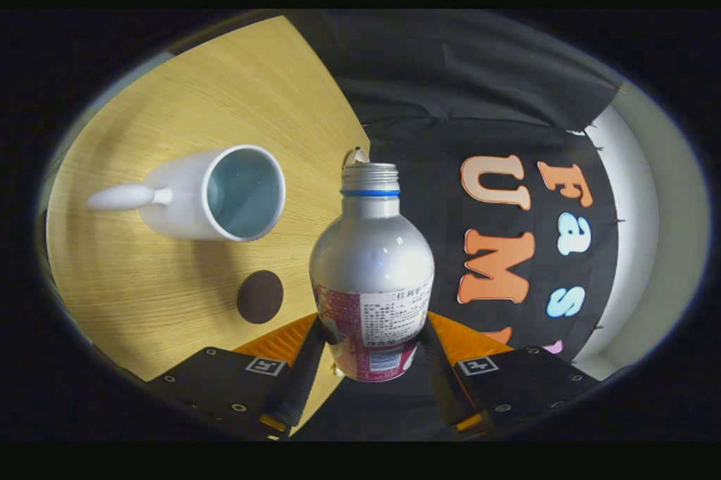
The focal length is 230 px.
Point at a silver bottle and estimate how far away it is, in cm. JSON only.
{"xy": [371, 268], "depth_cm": 9.5}
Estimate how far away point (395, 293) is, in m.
0.098
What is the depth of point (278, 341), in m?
0.100
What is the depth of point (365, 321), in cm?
10.2
